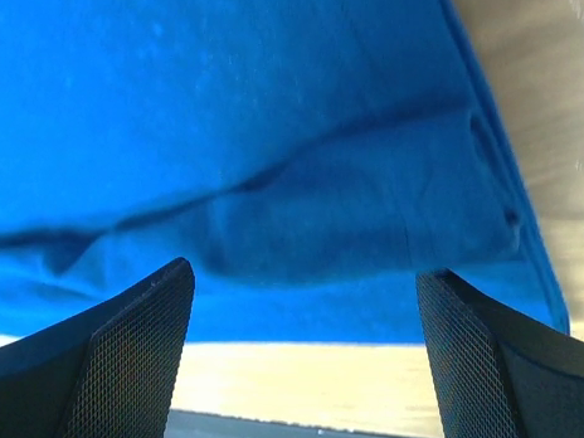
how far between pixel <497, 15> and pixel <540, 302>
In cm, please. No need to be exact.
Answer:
9 centimeters
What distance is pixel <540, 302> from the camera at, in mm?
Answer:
146 millimeters
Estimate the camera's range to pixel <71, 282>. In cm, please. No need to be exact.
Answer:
23 centimeters
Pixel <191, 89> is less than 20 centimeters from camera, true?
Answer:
Yep
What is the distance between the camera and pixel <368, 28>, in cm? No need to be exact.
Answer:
11 centimeters
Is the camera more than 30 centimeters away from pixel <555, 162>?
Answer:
Nope
